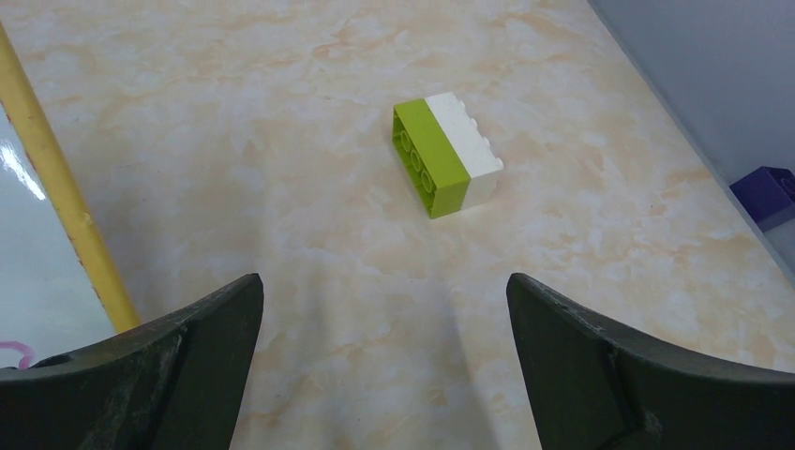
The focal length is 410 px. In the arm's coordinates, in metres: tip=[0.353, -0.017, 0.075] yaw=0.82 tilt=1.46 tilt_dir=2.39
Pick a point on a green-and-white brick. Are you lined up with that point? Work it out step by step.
Green-and-white brick: pixel (454, 168)
Spot straight below the gripper: (385, 337)
Offset right in the image ≈ 0.035 m
Offset up in the image ≈ 0.082 m
Image right, in the arm's axes = (cos(yaw), sin(yaw)) = (cos(0.82), sin(0.82)) = (0.682, 0.731)
Image up, in the arm's axes = (-sin(yaw), cos(yaw)) = (-0.731, 0.682)
Move = offset right × image right + offset up × image up = 0.035 × (0.682, 0.731) + 0.082 × (-0.731, 0.682) = (-0.036, 0.082) m
New position = tip + move = (0.353, -0.017) + (-0.036, 0.082) = (0.317, 0.065) m
Distance to move = √((-0.036)² + 0.082²) = 0.090 m
Lined up (within 0.02 m)? 0.090 ≥ 0.02, so no
